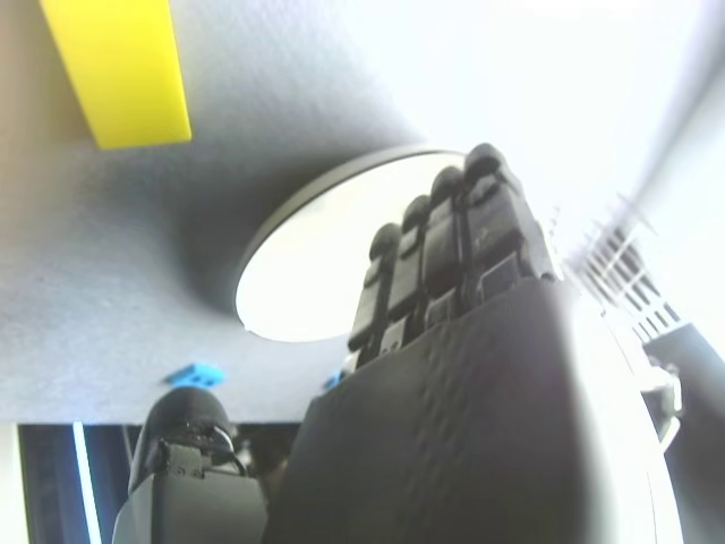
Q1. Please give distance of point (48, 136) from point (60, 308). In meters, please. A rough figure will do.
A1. approx 0.10 meters

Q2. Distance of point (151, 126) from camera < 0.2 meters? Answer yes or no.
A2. yes

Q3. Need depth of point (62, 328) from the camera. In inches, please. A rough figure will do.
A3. It's roughly 8 inches from the lens.

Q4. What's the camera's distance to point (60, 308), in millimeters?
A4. Roughly 189 millimeters from the viewpoint.

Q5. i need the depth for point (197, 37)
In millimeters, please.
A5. That's 124 millimeters.

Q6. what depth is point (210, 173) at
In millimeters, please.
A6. I'd estimate 168 millimeters.

